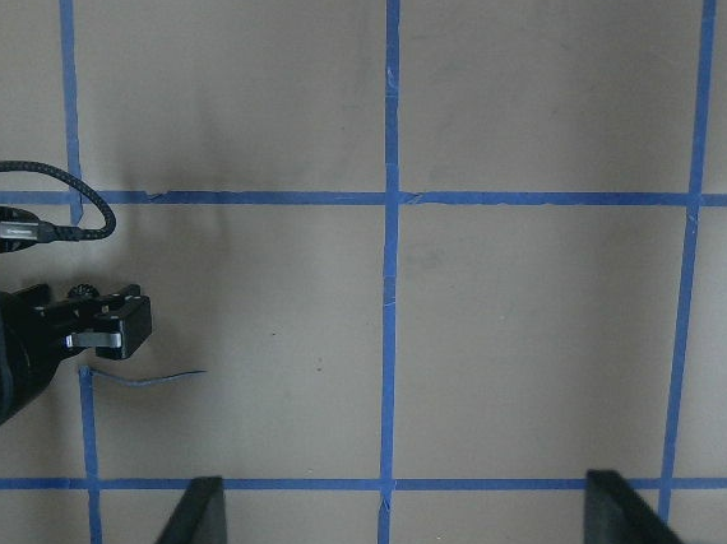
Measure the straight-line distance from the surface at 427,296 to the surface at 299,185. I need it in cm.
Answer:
around 13.5cm
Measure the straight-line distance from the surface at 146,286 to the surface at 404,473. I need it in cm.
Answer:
around 26.3cm
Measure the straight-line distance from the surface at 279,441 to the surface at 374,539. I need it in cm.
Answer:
around 11.9cm
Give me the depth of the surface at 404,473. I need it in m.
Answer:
around 0.498m
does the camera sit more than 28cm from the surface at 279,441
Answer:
yes
